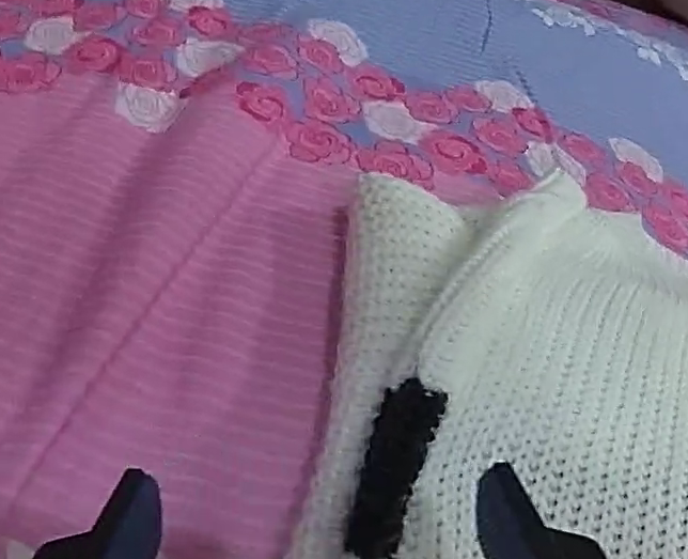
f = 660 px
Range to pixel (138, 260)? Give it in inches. 8.3
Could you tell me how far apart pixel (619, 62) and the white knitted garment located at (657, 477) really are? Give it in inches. 13.9
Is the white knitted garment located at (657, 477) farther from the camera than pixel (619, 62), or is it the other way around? pixel (619, 62)
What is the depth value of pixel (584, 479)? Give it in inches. 6.5
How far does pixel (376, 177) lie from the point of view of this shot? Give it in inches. 9.5
